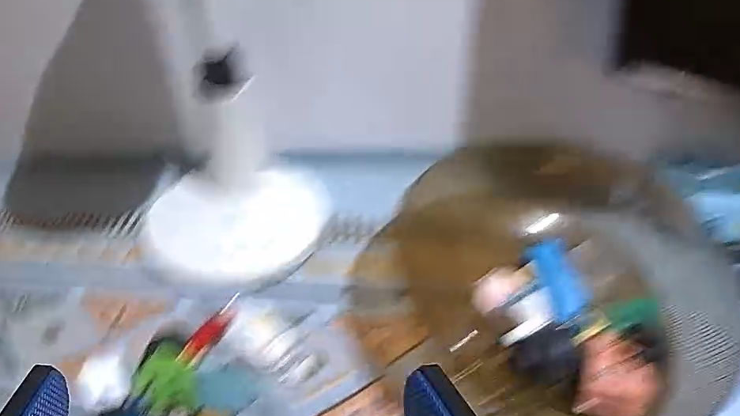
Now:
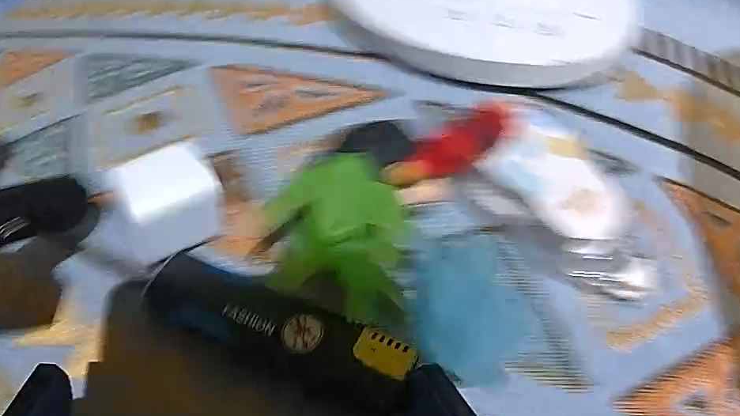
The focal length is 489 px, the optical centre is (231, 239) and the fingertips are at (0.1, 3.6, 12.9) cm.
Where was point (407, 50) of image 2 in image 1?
[187, 274]
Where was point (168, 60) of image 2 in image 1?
[50, 288]
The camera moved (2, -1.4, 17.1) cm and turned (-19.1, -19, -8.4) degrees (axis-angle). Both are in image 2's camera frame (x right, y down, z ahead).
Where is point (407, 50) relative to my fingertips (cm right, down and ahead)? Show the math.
Match in image 1: (187, 274)
Lens distortion: too large to triangulate
Depth ≈ 17.5 cm
Right of the camera ≈ 7.0 cm
Down from the camera ≈ -7.5 cm
From the fingertips = (right, down, depth) - fingertips = (7.0, -7.5, 17.5) - (0.1, 3.6, 12.9) = (6.9, -11.1, 4.6) cm
Would closing now pinch that exact spot? no
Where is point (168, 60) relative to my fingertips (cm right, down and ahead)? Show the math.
Match in image 1: (50, 288)
Lens distortion: too large to triangulate
Depth ≈ 23.8 cm
Right of the camera ≈ -3.3 cm
Down from the camera ≈ -9.2 cm
From the fingertips = (right, down, depth) - fingertips = (-3.3, -9.2, 23.8) - (0.1, 3.6, 12.9) = (-3.4, -12.8, 10.9) cm
Would closing now pinch that exact spot? no
